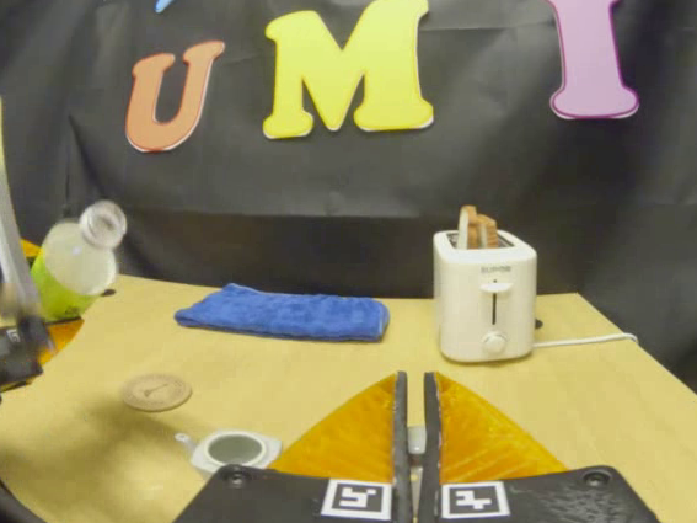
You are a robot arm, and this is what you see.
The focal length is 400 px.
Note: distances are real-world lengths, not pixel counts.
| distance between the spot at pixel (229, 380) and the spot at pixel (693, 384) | 0.852 metres. |
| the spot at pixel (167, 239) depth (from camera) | 0.895 metres. |
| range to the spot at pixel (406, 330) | 0.621 metres. |
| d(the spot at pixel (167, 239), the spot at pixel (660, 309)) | 1.084 metres. |
